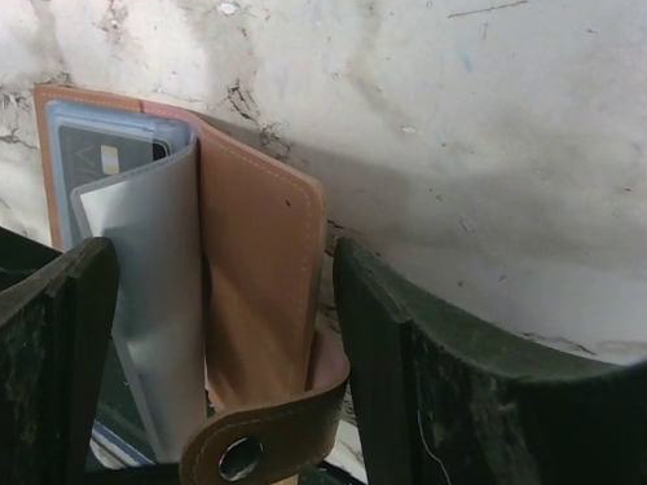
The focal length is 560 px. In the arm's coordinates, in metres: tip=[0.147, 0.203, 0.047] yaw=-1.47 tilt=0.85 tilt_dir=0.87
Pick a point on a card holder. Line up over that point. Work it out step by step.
Card holder: pixel (274, 362)
Spot straight below the gripper: (247, 236)
Offset right in the image ≈ 0.010 m
Offset up in the image ≈ -0.036 m
Image right, in the arm's axes = (cos(yaw), sin(yaw)) = (cos(-1.47), sin(-1.47)) = (0.101, -0.995)
Image up, in the arm's axes = (-sin(yaw), cos(yaw)) = (0.995, 0.101)
Move = offset right × image right + offset up × image up = 0.010 × (0.101, -0.995) + (-0.036) × (0.995, 0.101) = (-0.035, -0.014) m
New position = tip + move = (0.147, 0.203) + (-0.035, -0.014) = (0.112, 0.189) m
Distance to move = √((-0.035)² + (-0.014)²) = 0.038 m
Already lined up (within 0.02 m)? 0.038 ≥ 0.02, so no
